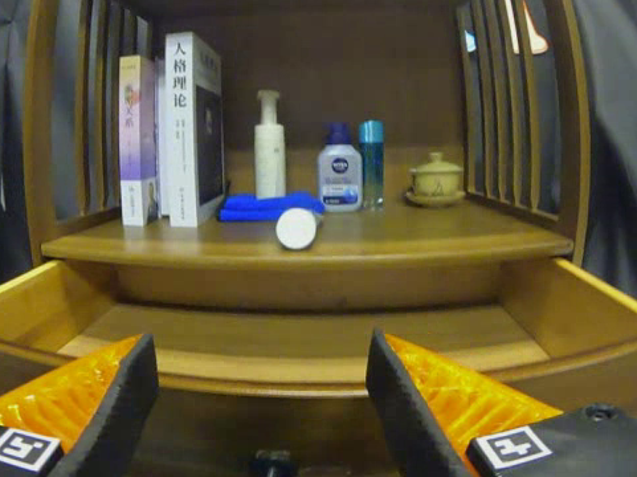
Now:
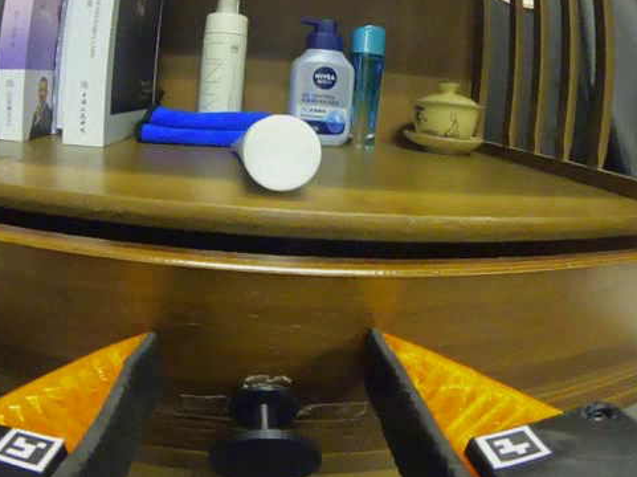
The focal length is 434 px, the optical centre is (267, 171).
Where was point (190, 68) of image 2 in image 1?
[247, 164]
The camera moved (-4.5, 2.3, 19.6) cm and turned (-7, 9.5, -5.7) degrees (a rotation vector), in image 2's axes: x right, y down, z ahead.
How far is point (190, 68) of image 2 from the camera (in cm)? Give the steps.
Match in image 1: (247, 164)
Lens distortion: too large to triangulate
Estimated depth ≈ 50.2 cm
